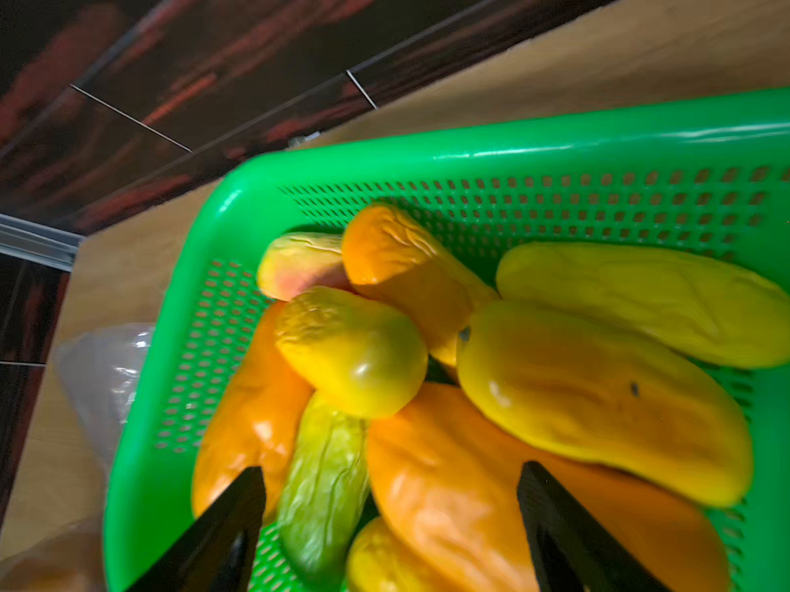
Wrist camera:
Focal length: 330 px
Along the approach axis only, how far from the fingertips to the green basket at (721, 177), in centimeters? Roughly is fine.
6 cm
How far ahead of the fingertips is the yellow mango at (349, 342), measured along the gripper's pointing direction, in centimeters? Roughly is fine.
6 cm
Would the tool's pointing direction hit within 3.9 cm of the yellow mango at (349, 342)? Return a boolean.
true
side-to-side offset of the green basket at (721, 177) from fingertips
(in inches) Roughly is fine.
right by 5 in
